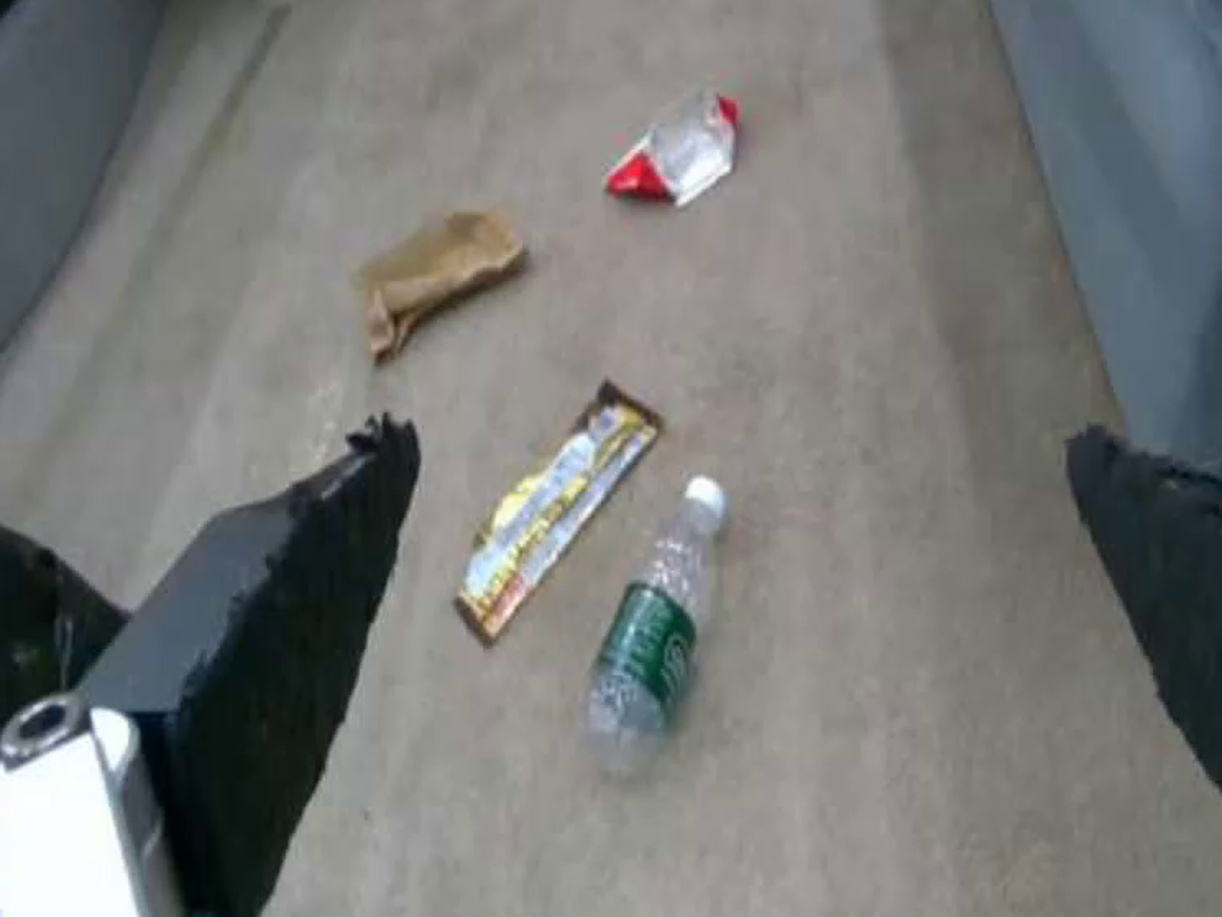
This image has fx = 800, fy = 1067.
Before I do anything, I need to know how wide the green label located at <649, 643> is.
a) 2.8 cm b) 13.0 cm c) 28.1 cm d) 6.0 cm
d)
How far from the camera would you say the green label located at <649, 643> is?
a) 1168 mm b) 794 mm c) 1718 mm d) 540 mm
d)
